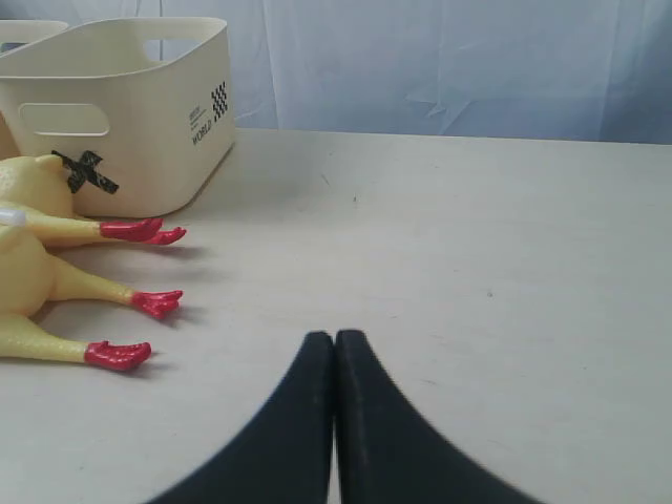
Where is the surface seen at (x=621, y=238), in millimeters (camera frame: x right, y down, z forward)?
(249, 8, 453)

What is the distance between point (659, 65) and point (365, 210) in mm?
437

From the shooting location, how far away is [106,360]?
1.115ft

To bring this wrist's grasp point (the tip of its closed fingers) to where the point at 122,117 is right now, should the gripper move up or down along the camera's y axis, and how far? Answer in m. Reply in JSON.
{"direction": "up", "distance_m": 0.129}

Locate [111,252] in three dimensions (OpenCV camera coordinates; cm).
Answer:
(-19.6, 2.0, 45.9)

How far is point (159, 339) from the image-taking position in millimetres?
369

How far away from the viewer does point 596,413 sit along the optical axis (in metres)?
0.31

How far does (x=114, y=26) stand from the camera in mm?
630

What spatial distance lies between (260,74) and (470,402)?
2.023 feet

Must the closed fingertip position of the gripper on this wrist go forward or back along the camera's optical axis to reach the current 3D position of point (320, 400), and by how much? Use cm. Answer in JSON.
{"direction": "back", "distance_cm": 3.4}

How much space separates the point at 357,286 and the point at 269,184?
19.8 cm

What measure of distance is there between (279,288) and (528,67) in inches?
19.02

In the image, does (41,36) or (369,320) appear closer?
(369,320)

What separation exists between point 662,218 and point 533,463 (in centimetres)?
30.4

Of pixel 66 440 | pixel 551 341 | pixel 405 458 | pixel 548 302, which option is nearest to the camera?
pixel 405 458

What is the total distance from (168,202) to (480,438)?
35.1cm

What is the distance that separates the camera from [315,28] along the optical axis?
0.73 m

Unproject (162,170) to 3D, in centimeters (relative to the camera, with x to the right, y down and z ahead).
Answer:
(-16.0, -5.5, 48.3)

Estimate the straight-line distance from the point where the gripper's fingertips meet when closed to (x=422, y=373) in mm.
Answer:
231

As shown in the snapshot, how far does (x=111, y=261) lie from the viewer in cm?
44.9

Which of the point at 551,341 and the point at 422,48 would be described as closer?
the point at 551,341

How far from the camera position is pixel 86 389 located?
335 mm

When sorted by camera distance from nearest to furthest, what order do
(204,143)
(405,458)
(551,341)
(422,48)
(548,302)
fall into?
(405,458) < (551,341) < (548,302) < (204,143) < (422,48)

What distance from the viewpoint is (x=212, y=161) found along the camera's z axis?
57.2 cm

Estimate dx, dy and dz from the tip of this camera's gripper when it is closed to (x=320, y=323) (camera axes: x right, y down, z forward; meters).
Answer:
(-0.011, 0.035, 0.256)

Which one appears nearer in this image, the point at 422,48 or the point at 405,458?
the point at 405,458

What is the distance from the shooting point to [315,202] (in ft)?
1.72
